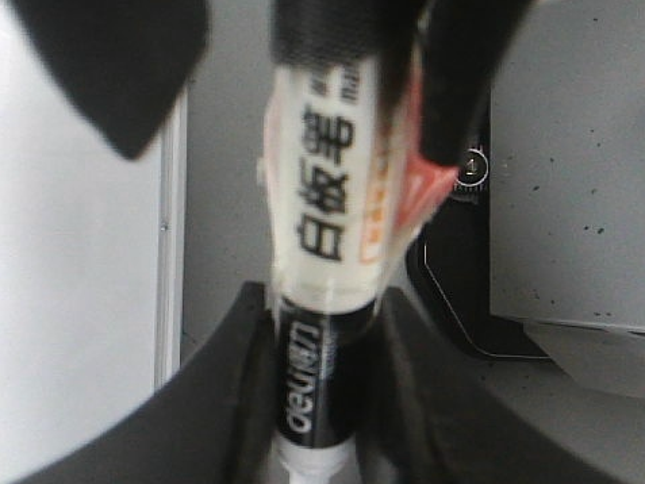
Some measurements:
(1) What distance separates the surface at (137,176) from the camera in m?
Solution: 0.363
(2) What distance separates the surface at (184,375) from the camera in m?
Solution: 0.091
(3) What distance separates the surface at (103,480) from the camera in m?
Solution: 0.063
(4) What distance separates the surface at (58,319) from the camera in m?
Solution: 0.330
